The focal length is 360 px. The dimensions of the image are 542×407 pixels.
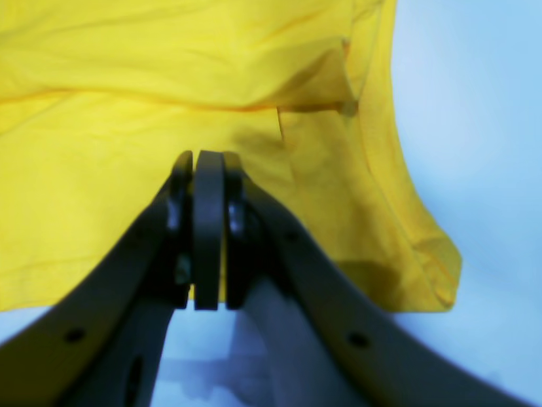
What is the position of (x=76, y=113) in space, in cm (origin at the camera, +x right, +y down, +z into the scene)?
(-11.2, -5.2, 19.2)

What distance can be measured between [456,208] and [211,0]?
6.21 inches

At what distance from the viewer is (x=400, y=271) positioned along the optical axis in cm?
17.8

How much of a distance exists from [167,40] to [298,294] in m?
0.16

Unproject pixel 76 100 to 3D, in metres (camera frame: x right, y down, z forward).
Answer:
(-0.111, -0.059, 0.192)

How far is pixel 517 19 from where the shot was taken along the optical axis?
180 mm

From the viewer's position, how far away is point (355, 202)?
0.18 meters

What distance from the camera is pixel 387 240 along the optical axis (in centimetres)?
17.9

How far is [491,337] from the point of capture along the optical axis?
19.1 cm

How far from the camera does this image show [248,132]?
0.18m

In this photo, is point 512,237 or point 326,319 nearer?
point 326,319

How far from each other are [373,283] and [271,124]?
3.58 inches

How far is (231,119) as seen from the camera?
184 mm

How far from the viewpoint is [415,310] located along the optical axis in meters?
0.18

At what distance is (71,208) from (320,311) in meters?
0.18

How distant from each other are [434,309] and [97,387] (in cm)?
16.0

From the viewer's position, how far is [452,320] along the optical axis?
0.626 ft

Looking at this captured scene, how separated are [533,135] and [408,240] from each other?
7.3 centimetres

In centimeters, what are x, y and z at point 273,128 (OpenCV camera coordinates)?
(0.1, -3.7, 18.1)

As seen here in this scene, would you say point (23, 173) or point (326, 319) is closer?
point (326, 319)
